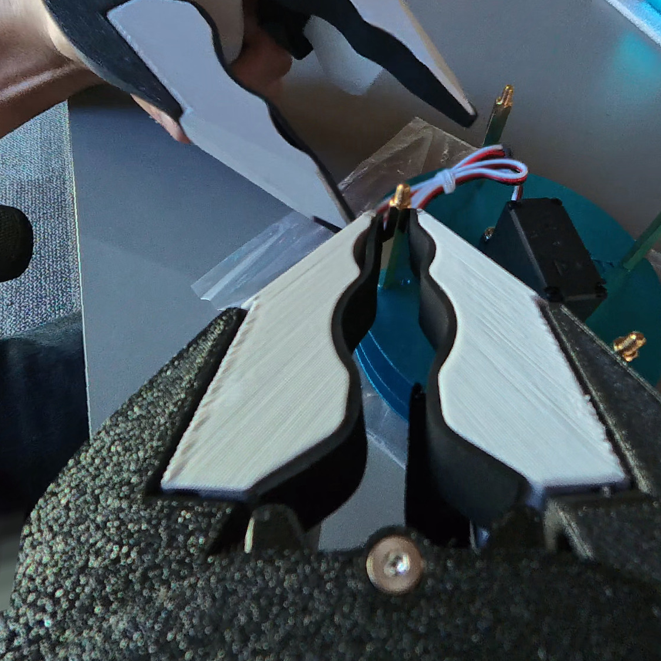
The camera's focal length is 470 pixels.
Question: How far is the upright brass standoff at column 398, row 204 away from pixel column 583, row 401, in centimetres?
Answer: The estimated distance from pixel column 583, row 401 to the upright brass standoff at column 398, row 204 is 8.1 cm.

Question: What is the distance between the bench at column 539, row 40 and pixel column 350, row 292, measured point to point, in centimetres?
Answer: Pixel column 350, row 292 lies at a distance from the bench at column 539, row 40 of about 35.1 cm.

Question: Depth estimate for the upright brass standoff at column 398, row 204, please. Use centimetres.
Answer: From where the picture was taken, the upright brass standoff at column 398, row 204 is about 13.3 cm away.

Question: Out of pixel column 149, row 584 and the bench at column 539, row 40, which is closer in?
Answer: For pixel column 149, row 584 versus the bench at column 539, row 40, closer to the camera is pixel column 149, row 584.

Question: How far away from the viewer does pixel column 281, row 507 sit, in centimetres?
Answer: Judging by eye, pixel column 281, row 507 is 6.6 cm from the camera.

